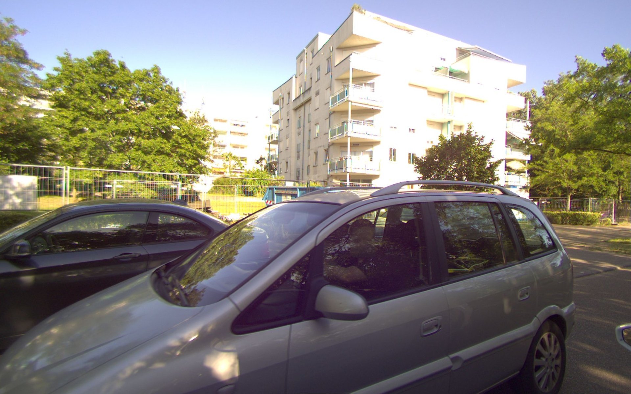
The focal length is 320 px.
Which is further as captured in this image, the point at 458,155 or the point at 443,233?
the point at 458,155

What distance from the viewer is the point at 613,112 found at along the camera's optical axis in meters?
15.5

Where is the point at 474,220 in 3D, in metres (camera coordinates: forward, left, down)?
(2.35, -1.13, 0.15)

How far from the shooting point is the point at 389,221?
200cm

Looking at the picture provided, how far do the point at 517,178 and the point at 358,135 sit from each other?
20.3 m

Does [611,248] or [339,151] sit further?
[339,151]

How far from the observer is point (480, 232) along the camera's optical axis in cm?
233

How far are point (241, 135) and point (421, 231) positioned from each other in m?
78.9

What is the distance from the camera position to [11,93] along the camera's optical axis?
18787 millimetres

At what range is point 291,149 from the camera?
39054mm

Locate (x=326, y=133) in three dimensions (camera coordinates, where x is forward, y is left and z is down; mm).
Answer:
(30114, -784, -5879)

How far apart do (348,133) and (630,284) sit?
20.9 m

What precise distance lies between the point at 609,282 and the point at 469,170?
35.1ft

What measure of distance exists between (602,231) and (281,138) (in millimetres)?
33052

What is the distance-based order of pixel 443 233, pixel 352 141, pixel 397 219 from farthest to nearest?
1. pixel 352 141
2. pixel 443 233
3. pixel 397 219

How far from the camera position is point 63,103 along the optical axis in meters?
23.3

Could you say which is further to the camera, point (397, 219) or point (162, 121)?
point (162, 121)

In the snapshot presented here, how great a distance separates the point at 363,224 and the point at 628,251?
44.5 ft

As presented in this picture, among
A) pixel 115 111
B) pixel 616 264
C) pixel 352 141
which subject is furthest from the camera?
pixel 352 141

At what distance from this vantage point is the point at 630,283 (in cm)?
655

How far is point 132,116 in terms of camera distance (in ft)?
68.6

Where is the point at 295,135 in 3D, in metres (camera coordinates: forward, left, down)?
(38.57, 2.67, -7.39)

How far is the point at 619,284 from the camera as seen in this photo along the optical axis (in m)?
6.46
